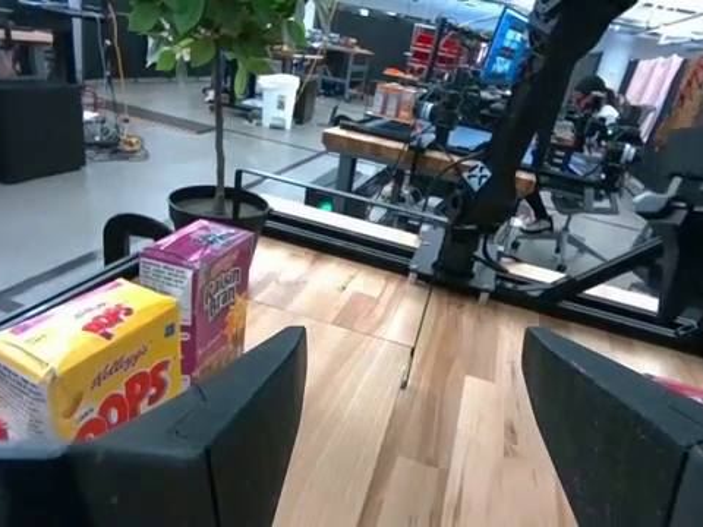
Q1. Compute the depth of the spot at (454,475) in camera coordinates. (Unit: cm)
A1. 38.5 cm

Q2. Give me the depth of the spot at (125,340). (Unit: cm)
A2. 22.1 cm

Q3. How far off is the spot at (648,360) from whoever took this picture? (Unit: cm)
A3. 59.7 cm

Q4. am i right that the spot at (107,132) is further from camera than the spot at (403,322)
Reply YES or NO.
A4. YES

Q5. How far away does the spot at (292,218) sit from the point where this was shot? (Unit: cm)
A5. 81.3 cm

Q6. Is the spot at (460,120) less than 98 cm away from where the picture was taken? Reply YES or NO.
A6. NO

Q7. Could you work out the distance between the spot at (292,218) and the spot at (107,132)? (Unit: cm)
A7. 369.8 cm

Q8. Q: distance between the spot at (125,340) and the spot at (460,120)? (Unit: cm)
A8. 188.9 cm

